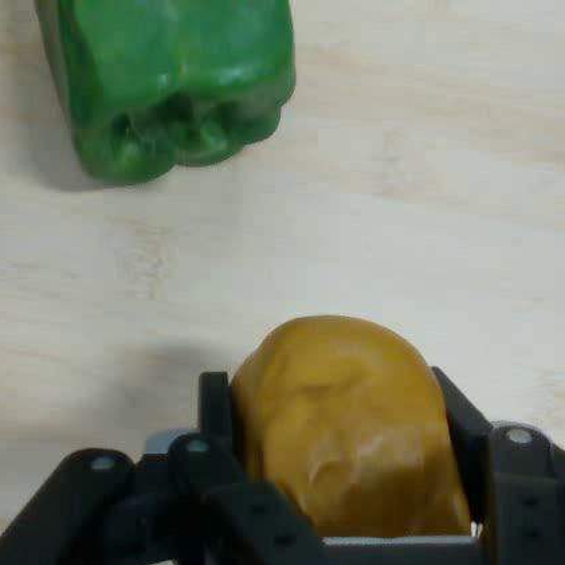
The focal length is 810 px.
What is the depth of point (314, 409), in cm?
15.8
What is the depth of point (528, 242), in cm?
26.0
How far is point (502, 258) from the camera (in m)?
0.258
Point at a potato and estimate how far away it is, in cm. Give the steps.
Location: (352, 424)
Opposite edges: (243, 448), (446, 416)
Apparent span = √((446 − 243)² + (448 − 416)²) = 206 px
Physical span ≈ 4.0 cm
Distance from the camera = focal length × physical span / apparent span = 810 × 4.0 / 206 = 15.7 cm
